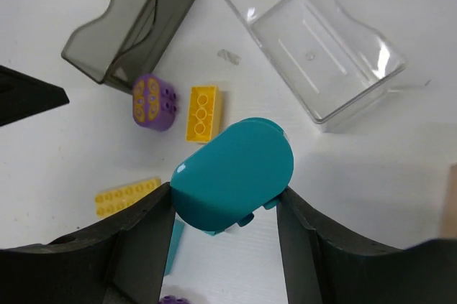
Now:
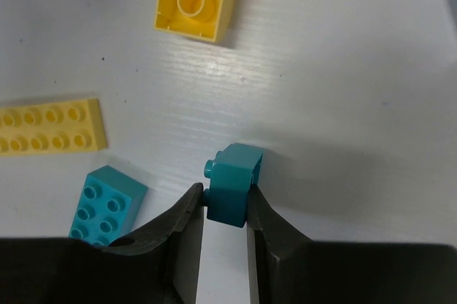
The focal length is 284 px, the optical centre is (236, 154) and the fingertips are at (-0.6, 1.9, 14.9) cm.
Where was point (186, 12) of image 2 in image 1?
[198, 133]
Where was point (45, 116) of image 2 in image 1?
[135, 189]
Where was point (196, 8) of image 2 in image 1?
[202, 130]
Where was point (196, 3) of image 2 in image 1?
[202, 129]
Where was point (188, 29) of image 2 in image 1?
[199, 139]
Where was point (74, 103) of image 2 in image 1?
[149, 181]
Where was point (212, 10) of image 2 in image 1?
[208, 130]
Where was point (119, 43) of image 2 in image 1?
[170, 150]
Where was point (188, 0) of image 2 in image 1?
[199, 128]
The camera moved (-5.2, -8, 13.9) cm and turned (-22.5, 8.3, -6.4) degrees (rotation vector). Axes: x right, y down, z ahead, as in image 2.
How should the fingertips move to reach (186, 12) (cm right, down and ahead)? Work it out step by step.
Match in image 1: (198, 133)
Lens distortion: small
Corrected for the turn = (198, 133) rotated by (22.5, -8.3, 6.4) degrees = (157, 1)
Parallax in x = 157 − 186 = -29 px
Pixels from centre = 157 − 236 = -79 px
Depth = (focal length × move right − pixels from centre × move ahead) ÷ parallax = (284 × (-5.2) − (-79) × 13.9) ÷ (-29) = (-1476.8 − (-1098.1)) ÷ (-29) = -378.7 ÷ (-29) = 13.1 cm
Right of the camera = (x − centre x) × depth ÷ focal length = (186 − 236) × 13.1 ÷ 284 = -2.3 cm
Down from the camera = (y − centre y) × depth ÷ focal length = (12 − 154) × 13.1 ÷ 284 = -6.5 cm
Offset = (right, down, depth) − fingertips = (-2.3, -6.5, 13.1) − (-0.6, 1.9, 14.9) = (-1.7, -8.4, -1.8) cm
Between the fingers? no
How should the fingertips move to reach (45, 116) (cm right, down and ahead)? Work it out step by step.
Match in image 1: (135, 189)
Lens distortion: small
Corrected for the turn = (135, 189) rotated by (22.5, -8.3, 6.4) degrees = (83, 58)
Parallax in y = 58 − 116 = -58 px
Pixels from centre = 58 − 154 = -96 px
Depth = (focal length × move down − pixels from centre × move ahead) ÷ parallax = (284 × (-8) − (-96) × 13.9) ÷ (-58) = (-2272 − (-1334.4)) ÷ (-58) = -937.6 ÷ (-58) = 16.2 cm
Right of the camera ≈ -11.1 cm
Down from the camera ≈ -2.2 cm
Offset = (right, down, depth) − fingertips = (-11.1, -2.2, 16.2) − (-0.6, 1.9, 14.9) = (-10.5, -4.1, 1.3) cm
Between the fingers? no
